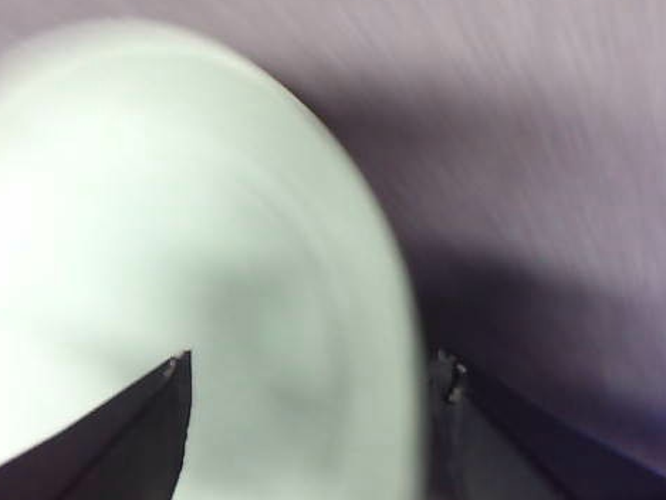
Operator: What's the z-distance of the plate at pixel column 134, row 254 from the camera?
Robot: Around 206 millimeters.
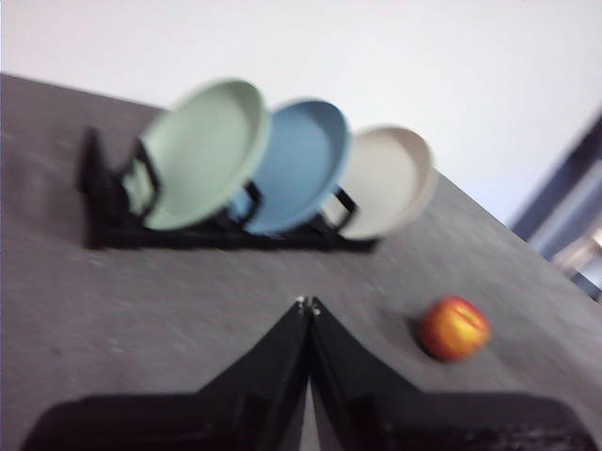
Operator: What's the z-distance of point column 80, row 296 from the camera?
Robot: Around 372 millimeters.
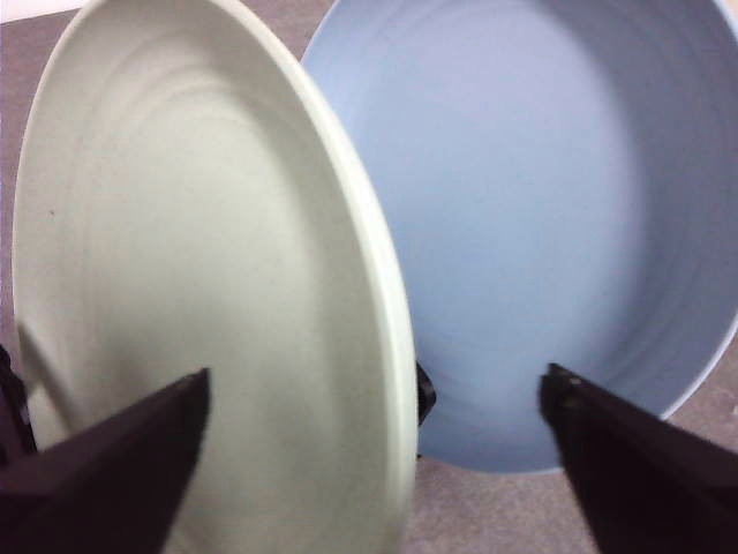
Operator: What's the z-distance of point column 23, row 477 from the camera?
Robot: Around 66 millimeters.
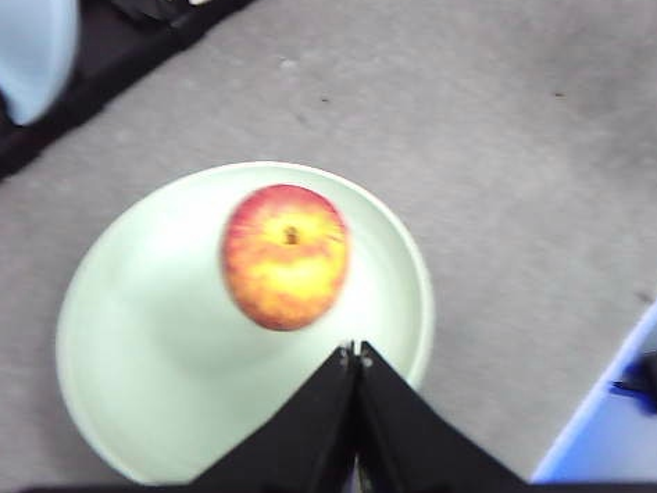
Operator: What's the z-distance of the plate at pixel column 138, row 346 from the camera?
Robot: Around 362 millimeters.
